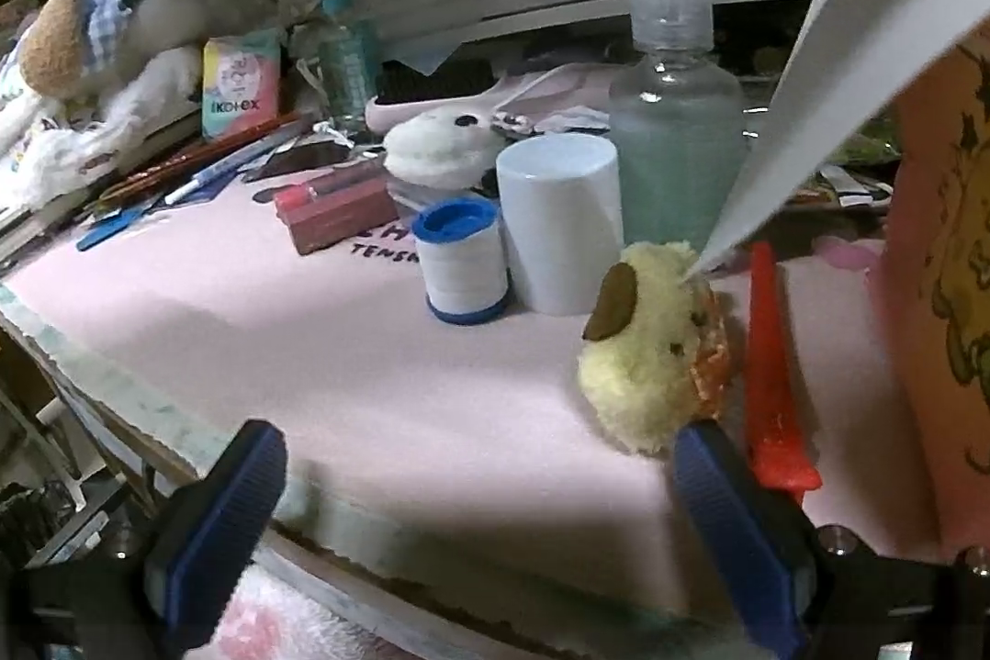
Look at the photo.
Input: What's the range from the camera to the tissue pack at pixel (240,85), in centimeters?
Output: 42.2cm
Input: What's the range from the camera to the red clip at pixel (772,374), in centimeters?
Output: 13.2cm
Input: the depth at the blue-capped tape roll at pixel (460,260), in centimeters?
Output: 17.9cm
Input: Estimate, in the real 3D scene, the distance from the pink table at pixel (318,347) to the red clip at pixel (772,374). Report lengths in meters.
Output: 0.150m
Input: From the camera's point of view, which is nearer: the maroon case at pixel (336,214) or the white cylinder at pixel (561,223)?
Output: the white cylinder
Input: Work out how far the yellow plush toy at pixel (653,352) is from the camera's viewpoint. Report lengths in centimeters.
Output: 13.1cm
